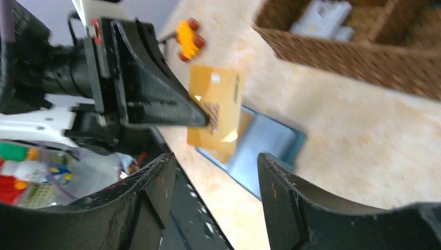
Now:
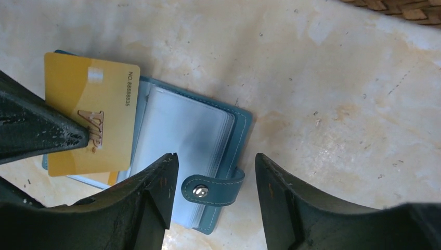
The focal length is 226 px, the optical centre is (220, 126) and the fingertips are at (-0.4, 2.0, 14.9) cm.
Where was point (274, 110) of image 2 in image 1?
[320, 135]
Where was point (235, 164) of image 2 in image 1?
[292, 162]
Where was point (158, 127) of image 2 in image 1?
[256, 134]
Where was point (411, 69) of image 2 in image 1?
[408, 119]
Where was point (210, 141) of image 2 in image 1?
[279, 145]
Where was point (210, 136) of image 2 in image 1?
[280, 142]
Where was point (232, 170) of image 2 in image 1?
[289, 165]
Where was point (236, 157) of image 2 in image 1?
[293, 158]
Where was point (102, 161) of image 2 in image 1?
[216, 142]
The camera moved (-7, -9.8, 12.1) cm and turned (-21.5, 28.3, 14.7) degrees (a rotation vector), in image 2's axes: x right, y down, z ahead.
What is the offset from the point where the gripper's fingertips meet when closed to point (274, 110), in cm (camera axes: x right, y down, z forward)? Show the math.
Same point in image 1: (320, 135)
Lens distortion: small
Without the rotation = (320, 135) rotated by (21.5, -28.3, -14.7) degrees = (193, 38)
Disparity in x = 193 - 274 = -81 px
Pixels from centre = 193 - 220 = -27 px
Depth = (focal length × move right - pixels from centre × move ahead) / disparity = (226 × (-7) - (-27) × 12.1) / (-81) = (-1582 - (-326.7)) / (-81) = -1255.3 / (-81) = 15.5 cm
Right of the camera = (x - centre x) × depth / focal length = (274 - 220) × 15.5 / 226 = 3.7 cm
Down from the camera = (y - centre y) × depth / focal length = (110 - 126) × 15.5 / 226 = -1.1 cm
From the fingertips = (right, down, depth) - fingertips = (3.7, -1.1, 15.5) - (-0.4, 2.0, 14.9) = (4.1, -3.1, 0.6) cm
Between the fingers? no
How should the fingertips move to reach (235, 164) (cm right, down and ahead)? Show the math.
Same point in image 1: (292, 162)
Lens distortion: small
Without the rotation = (292, 162) rotated by (21.5, -28.3, -14.7) degrees = (173, 71)
Disparity in y = 71 - 164 = -93 px
Pixels from centre = 71 - 126 = -55 px
Depth = (focal length × move down - pixels from centre × move ahead) / disparity = (226 × (-9.8) - (-55) × 12.1) / (-93) = (-2214.8 - (-665.5)) / (-93) = -1549.3 / (-93) = 16.7 cm
Right of the camera = (x - centre x) × depth / focal length = (235 - 220) × 16.7 / 226 = 1.1 cm
Down from the camera = (y - centre y) × depth / focal length = (164 - 126) × 16.7 / 226 = 2.8 cm
From the fingertips = (right, down, depth) - fingertips = (1.1, 2.8, 16.7) - (-0.4, 2.0, 14.9) = (1.5, 0.8, 1.8) cm
Between the fingers? maybe
